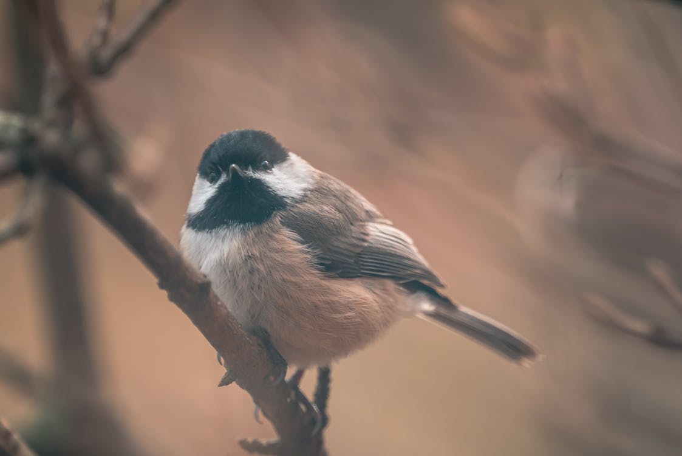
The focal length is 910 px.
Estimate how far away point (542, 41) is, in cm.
30.9
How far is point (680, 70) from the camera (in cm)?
31.5
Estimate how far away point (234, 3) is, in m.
0.328
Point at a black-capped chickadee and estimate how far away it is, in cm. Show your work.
Location: (311, 255)
Opposite edges: (194, 187), (526, 362)
Size in pixels = √((526 - 194)² + (362 - 187)²) = 375 px
Actual size ≈ 10.8 cm
Distance = focal length · actual size / size in pixels = 910 · 10.8 / 375 = 26.2 cm
